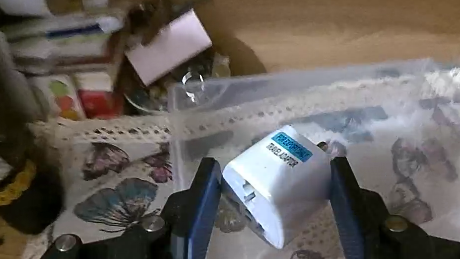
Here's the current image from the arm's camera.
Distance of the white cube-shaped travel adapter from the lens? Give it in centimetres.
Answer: around 9.6 cm
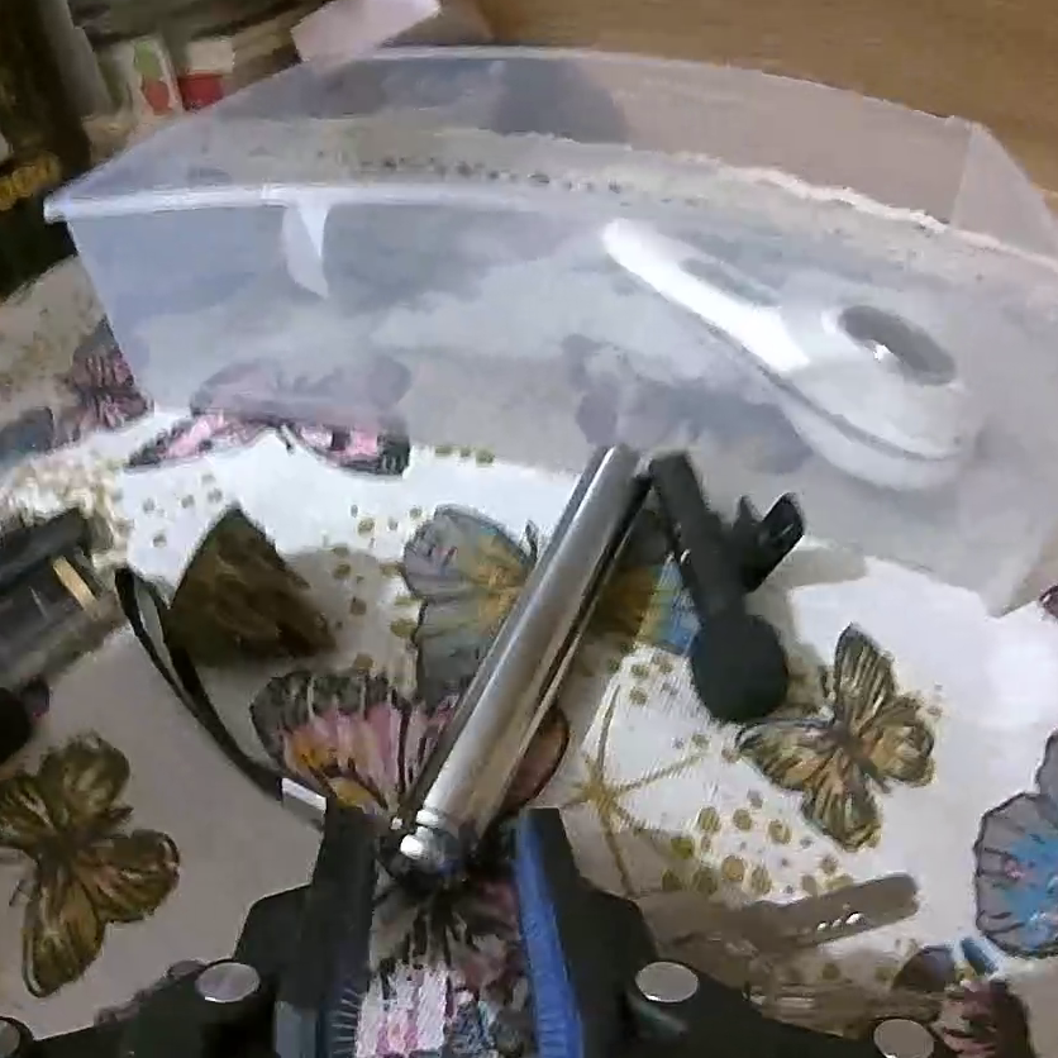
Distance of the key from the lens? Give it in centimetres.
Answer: around 12.1 cm
